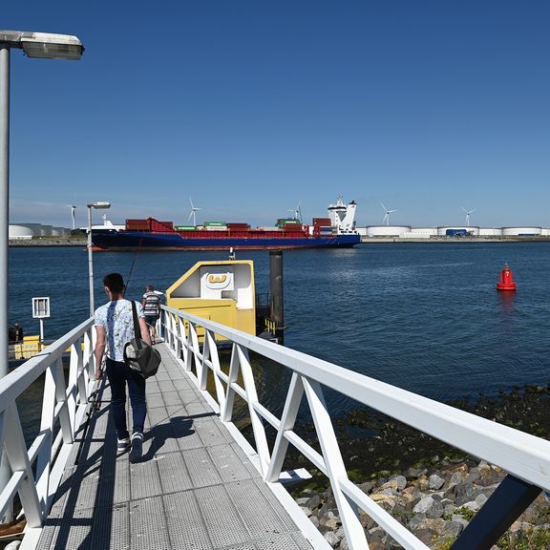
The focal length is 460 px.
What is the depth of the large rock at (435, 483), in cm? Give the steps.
Endpoints: (435, 473), (435, 490)
True span ≈ 26.0 cm
Span in pixels = 490 - 473 = 17 px
Distance = focal length · true span / span in pixels = 460 · 26.0 / 17 = 703.5 cm
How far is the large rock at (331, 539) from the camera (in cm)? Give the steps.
Endpoints: (326, 531), (338, 545)
True span ≈ 20.7 cm
Span in pixels = √((338 - 326)² + (545 - 531)²) = 18 px
Distance = focal length · true span / span in pixels = 460 · 20.7 / 18 = 529.0 cm
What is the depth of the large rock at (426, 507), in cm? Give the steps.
Endpoints: (413, 508), (444, 507)
True span ≈ 38.9 cm
Span in pixels = √((444 - 413)² + (508 - 507)²) = 31 px
Distance = focal length · true span / span in pixels = 460 · 38.9 / 31 = 577.2 cm
